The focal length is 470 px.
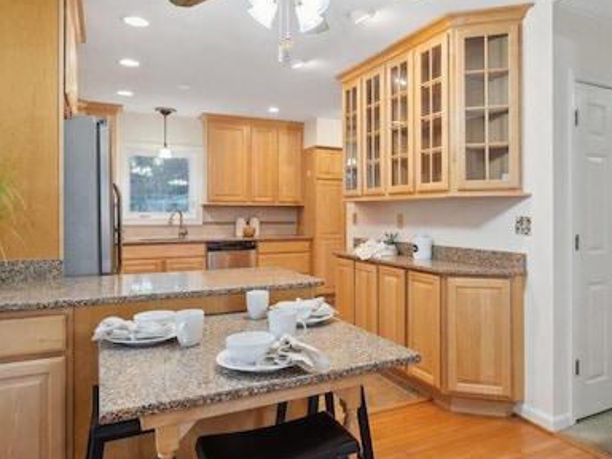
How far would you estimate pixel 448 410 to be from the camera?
9.60ft

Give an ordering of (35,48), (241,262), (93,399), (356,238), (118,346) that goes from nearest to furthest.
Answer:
(118,346), (93,399), (35,48), (356,238), (241,262)

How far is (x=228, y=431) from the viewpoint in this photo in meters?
2.17

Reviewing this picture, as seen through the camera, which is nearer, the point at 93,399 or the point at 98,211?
the point at 93,399

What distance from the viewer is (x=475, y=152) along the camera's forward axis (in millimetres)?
2884

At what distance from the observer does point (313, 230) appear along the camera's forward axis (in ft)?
20.4

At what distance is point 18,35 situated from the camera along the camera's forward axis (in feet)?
7.95

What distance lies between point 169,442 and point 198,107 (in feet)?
16.6

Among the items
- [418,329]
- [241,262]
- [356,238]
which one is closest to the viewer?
[418,329]

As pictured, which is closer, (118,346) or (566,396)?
(118,346)

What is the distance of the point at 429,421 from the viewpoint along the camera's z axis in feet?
9.17

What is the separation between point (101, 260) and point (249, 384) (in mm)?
1812

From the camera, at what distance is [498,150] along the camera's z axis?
2.84 m

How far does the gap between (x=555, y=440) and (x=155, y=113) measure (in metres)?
5.53

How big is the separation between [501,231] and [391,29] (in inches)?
61.2

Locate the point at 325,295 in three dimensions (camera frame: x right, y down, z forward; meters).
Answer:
(0.30, 0.89, 6.40)

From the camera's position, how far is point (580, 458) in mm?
2287

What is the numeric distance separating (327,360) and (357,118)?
308 centimetres

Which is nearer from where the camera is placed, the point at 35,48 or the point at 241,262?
the point at 35,48

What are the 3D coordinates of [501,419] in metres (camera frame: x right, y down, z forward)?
(1.18, 1.14, 2.76)

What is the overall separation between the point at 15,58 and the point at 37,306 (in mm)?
1311

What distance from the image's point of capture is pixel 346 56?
3.67 m

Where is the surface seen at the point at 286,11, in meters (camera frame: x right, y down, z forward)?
(-0.12, -1.35, 2.84)
